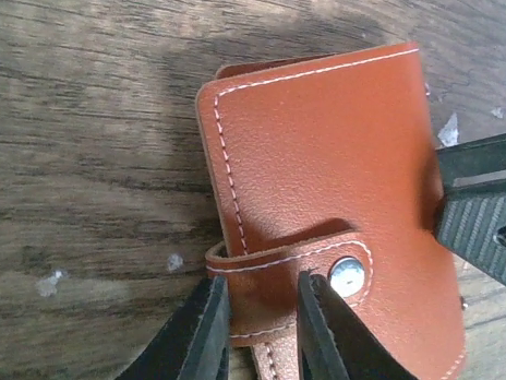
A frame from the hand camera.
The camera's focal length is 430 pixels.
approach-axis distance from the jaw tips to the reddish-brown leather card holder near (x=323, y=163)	21 mm.
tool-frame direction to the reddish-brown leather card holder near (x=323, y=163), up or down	Up.
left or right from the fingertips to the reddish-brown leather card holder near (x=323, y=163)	Right.
